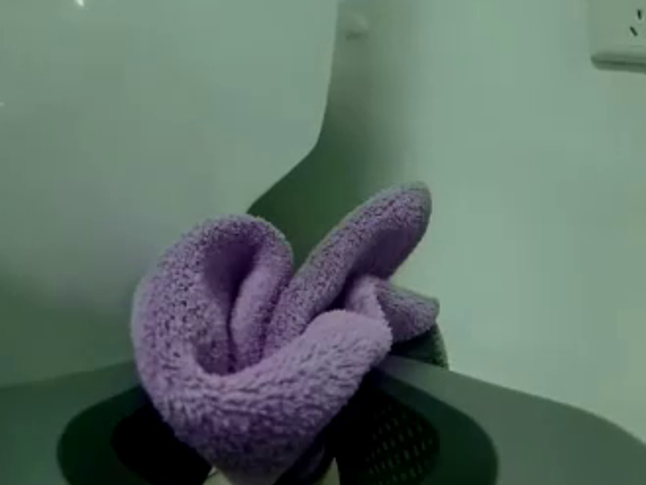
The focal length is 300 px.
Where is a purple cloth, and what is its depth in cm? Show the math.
Location: (250, 356)
Edges: (210, 221), (362, 373)
Size in the image = sqrt((362 - 210)^2 + (373 - 221)^2) = 215 px
Real size ≈ 5.3 cm
Depth = focal length * real size / size in the image = 300 * 5.3 / 215 = 7.4 cm
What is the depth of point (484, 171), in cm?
23.8
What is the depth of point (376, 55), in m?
0.314
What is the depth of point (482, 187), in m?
0.240
